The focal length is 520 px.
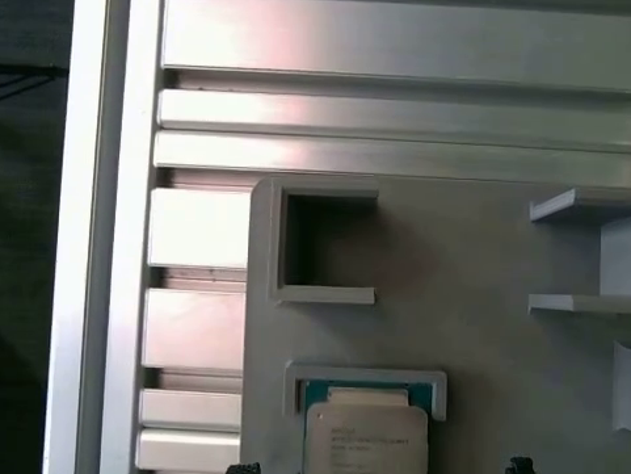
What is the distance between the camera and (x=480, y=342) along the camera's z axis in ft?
0.630

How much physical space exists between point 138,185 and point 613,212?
6.97 inches

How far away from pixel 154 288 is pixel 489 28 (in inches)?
6.71

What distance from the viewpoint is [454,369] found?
7.54 inches

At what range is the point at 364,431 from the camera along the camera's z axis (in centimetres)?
17.8

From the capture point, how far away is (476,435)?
0.619 feet

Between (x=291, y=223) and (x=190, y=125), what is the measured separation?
0.232ft

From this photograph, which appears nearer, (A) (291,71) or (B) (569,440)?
(B) (569,440)

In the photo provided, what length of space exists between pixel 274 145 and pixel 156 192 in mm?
51

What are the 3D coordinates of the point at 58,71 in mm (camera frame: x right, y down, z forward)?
(-477, -307, 1015)

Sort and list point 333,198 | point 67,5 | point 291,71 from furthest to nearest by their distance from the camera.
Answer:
point 67,5 > point 291,71 > point 333,198

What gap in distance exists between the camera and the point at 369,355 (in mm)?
194

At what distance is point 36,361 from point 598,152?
3.783 feet

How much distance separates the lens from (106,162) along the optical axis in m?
0.218

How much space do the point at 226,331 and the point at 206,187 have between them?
0.058 meters

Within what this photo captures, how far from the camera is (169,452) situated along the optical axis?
204mm

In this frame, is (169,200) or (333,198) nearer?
(333,198)

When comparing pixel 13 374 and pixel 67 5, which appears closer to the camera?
pixel 13 374

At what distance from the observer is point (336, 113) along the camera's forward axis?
0.695ft

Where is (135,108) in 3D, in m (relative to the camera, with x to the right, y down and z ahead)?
(-0.072, -0.052, 0.217)

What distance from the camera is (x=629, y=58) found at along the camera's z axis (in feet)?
0.670

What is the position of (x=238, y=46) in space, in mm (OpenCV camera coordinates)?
(-31, -76, 216)

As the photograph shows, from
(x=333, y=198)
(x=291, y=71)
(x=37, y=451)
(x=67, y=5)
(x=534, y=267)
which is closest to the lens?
(x=333, y=198)
